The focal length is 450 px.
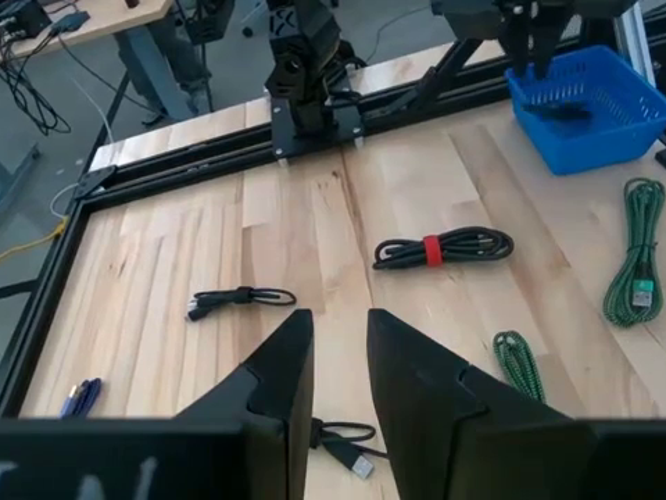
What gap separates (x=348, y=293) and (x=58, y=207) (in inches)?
91.85

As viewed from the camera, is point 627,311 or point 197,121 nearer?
point 627,311

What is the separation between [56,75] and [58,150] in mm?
881

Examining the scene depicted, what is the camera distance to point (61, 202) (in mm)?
2293

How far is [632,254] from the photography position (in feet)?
1.345

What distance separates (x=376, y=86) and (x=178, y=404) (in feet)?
1.731

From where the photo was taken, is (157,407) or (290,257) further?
(290,257)

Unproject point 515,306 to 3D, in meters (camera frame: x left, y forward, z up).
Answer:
(-0.163, 0.413, -0.051)

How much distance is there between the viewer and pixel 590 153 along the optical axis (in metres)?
0.473

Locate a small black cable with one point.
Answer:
(240, 299)

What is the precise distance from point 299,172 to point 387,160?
0.391 ft

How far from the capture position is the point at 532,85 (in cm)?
55.9

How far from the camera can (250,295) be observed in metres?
0.473

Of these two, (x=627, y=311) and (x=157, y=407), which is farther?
(x=157, y=407)

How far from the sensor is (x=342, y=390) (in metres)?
0.394

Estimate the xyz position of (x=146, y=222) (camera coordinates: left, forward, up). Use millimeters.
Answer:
(262, 612, 38)

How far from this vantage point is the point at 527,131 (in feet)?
1.777

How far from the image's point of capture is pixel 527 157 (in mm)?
531
